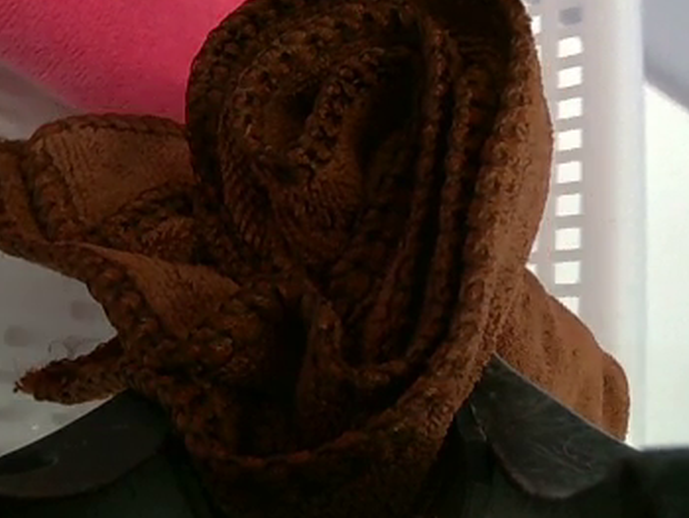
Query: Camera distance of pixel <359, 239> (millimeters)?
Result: It's about 104 mm away.
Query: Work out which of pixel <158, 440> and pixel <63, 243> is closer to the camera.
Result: Pixel <158, 440> is nearer.
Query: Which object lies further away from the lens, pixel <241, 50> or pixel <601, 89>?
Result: Pixel <601, 89>, it's more distant.
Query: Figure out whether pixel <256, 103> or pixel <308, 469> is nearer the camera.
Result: Pixel <308, 469> is nearer.
